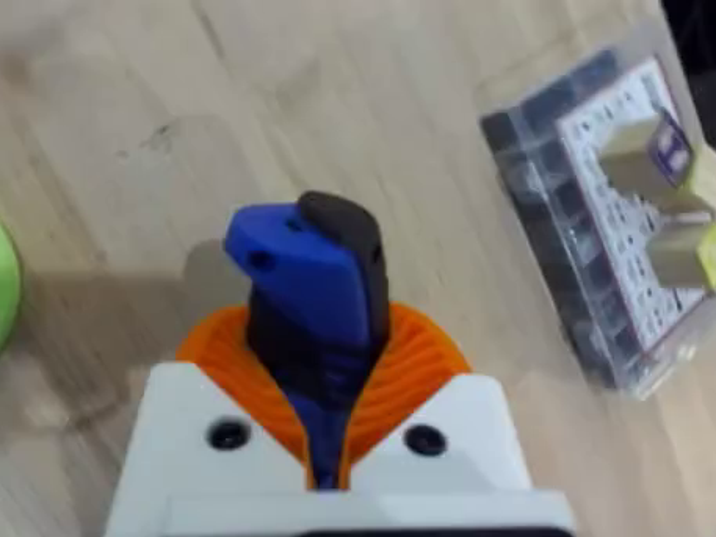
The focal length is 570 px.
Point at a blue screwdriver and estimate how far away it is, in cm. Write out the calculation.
Location: (304, 290)
Endpoints: (256, 354), (389, 324)
Span in the image = √((389 − 256)² + (354 − 324)²) = 136 px
Physical span ≈ 4.1 cm
Distance from the camera = focal length × physical span ÷ span in the image = 570 × 4.1 ÷ 136 = 17.2 cm
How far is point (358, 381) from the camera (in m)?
0.170
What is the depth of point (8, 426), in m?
0.230
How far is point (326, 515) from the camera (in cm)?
9.5
